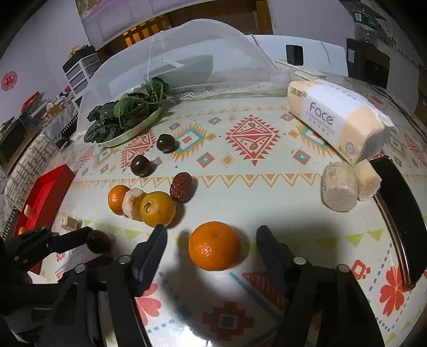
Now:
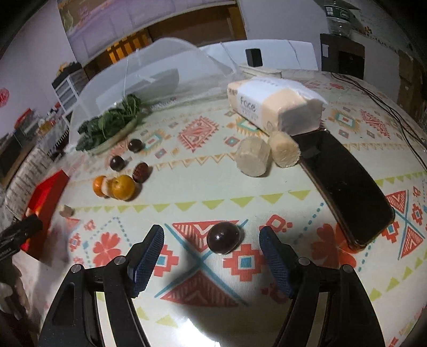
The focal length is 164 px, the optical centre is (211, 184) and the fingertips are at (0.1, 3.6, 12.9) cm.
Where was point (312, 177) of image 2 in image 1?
[385, 213]
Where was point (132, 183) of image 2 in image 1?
[172, 205]
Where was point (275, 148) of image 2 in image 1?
[365, 182]
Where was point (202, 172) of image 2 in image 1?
[274, 197]
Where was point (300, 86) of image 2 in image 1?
[371, 104]
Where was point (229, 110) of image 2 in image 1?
[285, 113]
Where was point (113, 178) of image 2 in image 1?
[141, 195]
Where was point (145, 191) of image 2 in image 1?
[190, 217]
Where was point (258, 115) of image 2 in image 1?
[335, 130]
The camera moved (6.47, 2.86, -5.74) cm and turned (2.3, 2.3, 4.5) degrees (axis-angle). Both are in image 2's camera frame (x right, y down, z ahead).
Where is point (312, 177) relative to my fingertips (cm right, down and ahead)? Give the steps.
In image 1: (385, 213)
Lens distortion: too large to triangulate
Estimated depth ≈ 15.1 cm
Right of the camera ≈ 10.8 cm
Down from the camera ≈ -0.8 cm
From the fingertips = (right, down, depth) - fingertips = (10.8, -0.8, 15.1) - (0.1, 3.6, 12.9) = (10.7, -4.4, 2.2) cm
Would closing now pinch that exact spot? no
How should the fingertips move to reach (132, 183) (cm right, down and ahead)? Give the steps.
In image 1: (172, 205)
Lens distortion: too large to triangulate
Estimated depth ≈ 19.5 cm
Right of the camera ≈ -10.2 cm
Down from the camera ≈ -0.1 cm
From the fingertips = (right, down, depth) - fingertips = (-10.2, -0.1, 19.5) - (0.1, 3.6, 12.9) = (-10.3, -3.7, 6.6) cm
Would closing now pinch that exact spot? no
